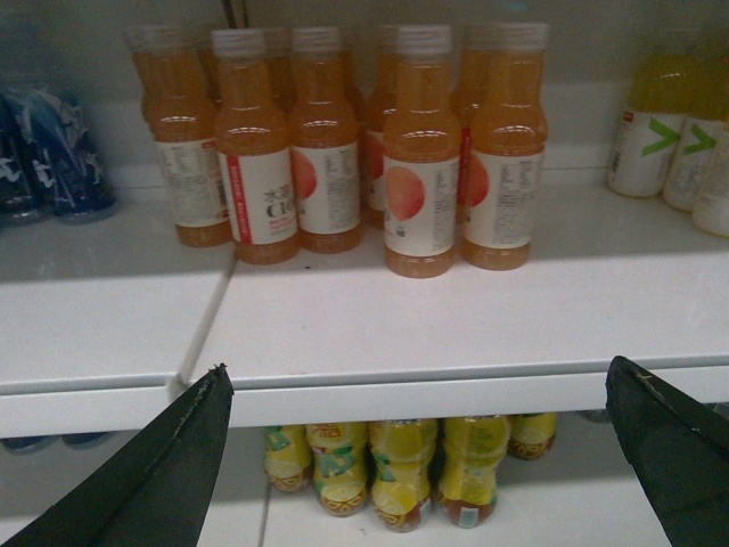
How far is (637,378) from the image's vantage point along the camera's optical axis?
90 mm

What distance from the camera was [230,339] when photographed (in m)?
0.339

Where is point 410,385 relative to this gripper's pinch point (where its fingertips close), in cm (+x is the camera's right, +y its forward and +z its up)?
(1.5, 20.2, -4.3)

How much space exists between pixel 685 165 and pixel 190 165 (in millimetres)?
512

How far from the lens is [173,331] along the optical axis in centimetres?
33.7

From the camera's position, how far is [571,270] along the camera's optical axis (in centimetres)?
41.1

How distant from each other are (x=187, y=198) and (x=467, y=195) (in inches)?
10.14

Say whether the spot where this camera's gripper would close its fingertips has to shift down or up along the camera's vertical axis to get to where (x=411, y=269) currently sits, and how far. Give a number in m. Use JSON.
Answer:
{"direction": "up", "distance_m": 0.037}

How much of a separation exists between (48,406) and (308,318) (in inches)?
7.06

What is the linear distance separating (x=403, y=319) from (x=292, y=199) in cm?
15.7

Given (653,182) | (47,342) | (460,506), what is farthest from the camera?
(653,182)

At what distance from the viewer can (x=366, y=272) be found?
41.5 cm

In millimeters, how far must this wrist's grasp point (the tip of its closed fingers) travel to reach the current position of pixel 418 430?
340

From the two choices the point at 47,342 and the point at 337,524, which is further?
the point at 337,524

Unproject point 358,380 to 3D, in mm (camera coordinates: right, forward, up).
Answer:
(-11, 305, -62)

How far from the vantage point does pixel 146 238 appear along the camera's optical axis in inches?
18.84

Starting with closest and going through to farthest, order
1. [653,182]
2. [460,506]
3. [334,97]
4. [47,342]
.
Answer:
1. [47,342]
2. [334,97]
3. [460,506]
4. [653,182]

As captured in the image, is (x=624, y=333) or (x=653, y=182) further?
(x=653, y=182)

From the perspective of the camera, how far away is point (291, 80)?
1.314 ft

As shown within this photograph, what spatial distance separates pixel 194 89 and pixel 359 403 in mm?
310

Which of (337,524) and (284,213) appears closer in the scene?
(284,213)

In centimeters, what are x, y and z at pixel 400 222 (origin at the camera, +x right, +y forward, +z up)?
(2.1, 38.2, 5.3)

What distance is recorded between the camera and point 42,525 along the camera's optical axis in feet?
0.197

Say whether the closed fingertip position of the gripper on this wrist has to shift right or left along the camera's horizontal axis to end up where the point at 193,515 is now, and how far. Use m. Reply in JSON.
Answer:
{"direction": "left", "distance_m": 0.041}

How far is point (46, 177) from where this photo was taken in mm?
488

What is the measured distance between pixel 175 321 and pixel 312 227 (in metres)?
0.151

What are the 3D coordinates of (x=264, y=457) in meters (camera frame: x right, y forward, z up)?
(-0.128, 0.528, -0.198)
